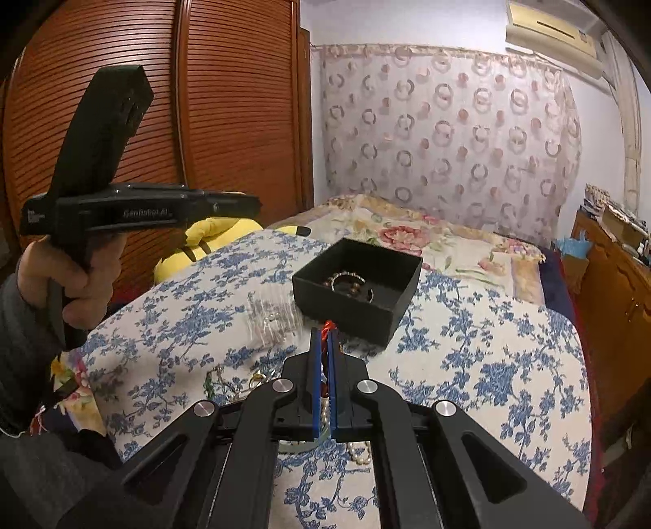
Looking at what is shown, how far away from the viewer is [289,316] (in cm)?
32.0

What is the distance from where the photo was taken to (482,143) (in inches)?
57.60

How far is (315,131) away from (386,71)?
0.88 m

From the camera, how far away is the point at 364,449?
173 millimetres

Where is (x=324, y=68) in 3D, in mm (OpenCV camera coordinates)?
(3, -1911, 1744)

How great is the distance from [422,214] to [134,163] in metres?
1.46

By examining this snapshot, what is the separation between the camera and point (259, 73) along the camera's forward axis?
87.3cm

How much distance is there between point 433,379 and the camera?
0.744ft

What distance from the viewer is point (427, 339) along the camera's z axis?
0.28m

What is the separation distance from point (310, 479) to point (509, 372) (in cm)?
24.0

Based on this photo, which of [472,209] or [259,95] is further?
[472,209]

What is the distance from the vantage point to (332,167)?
2.26m

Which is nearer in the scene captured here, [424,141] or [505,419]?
[505,419]

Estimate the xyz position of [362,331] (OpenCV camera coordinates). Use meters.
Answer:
(0.043, 0.064, 0.274)

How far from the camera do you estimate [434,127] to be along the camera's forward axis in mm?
1606

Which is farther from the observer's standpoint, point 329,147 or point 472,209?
point 329,147

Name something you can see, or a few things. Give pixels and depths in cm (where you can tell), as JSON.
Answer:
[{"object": "wooden bead bracelet", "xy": [350, 285]}, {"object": "green bangle", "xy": [309, 442]}, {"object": "red cord", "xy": [327, 326]}, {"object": "black open box", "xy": [346, 320], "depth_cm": 27.9}, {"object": "yellow plush toy", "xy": [215, 240], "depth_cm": 71.8}, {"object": "clear plastic bag", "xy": [272, 318]}]

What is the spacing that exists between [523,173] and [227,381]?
2.19 meters
